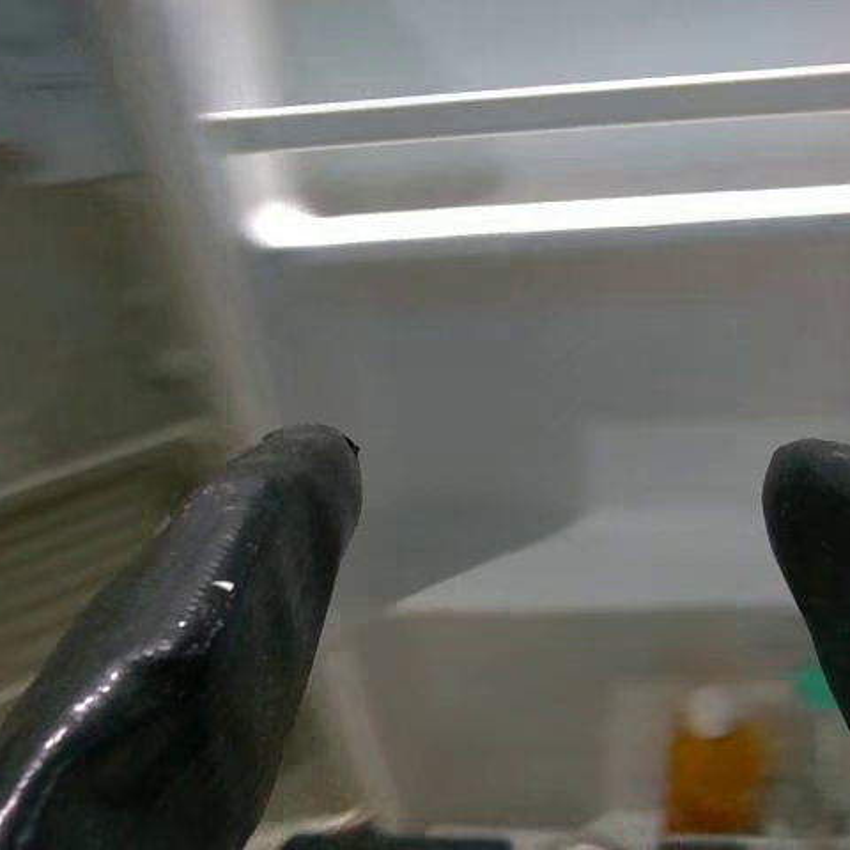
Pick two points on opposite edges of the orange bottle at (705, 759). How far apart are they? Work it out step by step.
Physical size ≈ 6.9 cm
Endpoints: (668, 759), (764, 759)
Size in pixels = 764 - 668 = 96 px
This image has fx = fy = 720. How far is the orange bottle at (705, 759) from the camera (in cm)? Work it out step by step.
Depth = focal length × physical size / size in pixels = 720 × 6.9 / 96 = 51.8 cm
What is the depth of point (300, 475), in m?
0.080
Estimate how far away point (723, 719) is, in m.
0.490
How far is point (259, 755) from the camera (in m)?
0.070
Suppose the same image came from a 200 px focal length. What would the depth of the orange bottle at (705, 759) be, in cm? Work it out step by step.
Depth = focal length × physical size / size in pixels = 200 × 6.9 / 96 = 14.4 cm
